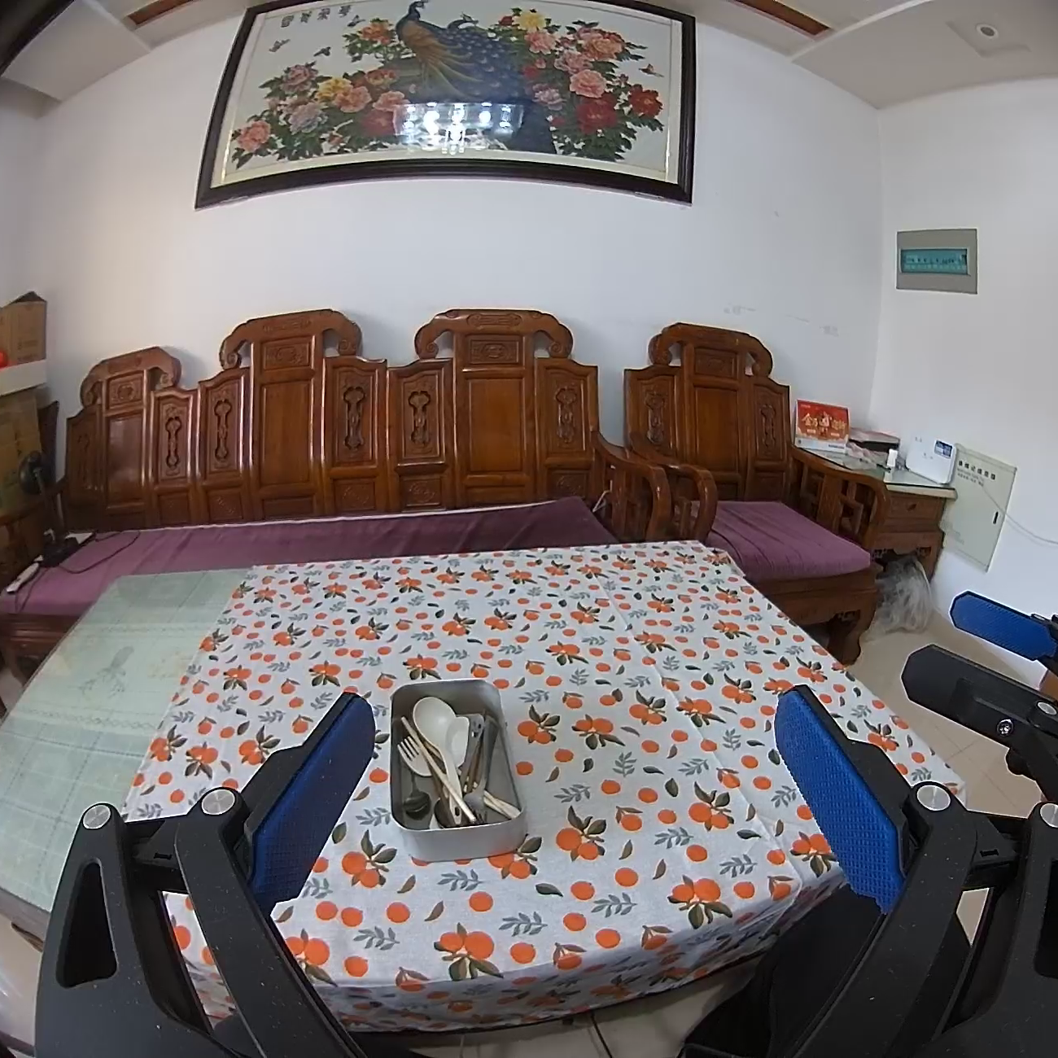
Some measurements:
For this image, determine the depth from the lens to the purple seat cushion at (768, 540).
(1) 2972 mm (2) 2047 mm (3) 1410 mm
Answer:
3
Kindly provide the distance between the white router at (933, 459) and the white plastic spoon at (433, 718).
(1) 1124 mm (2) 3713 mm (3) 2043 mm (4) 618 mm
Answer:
3
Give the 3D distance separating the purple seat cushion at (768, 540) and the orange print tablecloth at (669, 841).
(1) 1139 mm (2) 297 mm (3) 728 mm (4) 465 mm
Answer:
1
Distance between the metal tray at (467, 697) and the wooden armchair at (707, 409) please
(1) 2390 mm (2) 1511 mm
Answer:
2
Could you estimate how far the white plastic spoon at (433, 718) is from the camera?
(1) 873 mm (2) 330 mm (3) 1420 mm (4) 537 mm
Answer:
4
